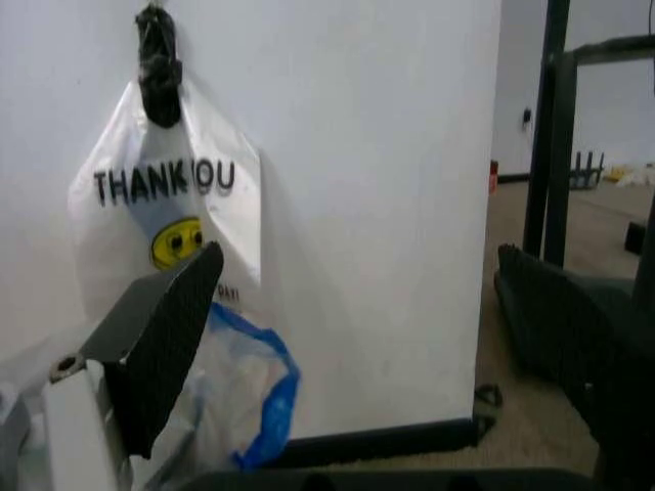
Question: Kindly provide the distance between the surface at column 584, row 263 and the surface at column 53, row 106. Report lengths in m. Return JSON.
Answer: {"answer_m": 1.853}

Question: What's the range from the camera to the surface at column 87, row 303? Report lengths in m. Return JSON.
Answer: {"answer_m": 0.511}

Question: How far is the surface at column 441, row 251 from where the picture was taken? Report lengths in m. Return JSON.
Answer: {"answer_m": 0.576}

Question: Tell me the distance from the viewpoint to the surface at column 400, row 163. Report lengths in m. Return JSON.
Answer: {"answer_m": 0.538}

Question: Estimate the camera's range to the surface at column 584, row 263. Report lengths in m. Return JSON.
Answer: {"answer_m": 1.458}

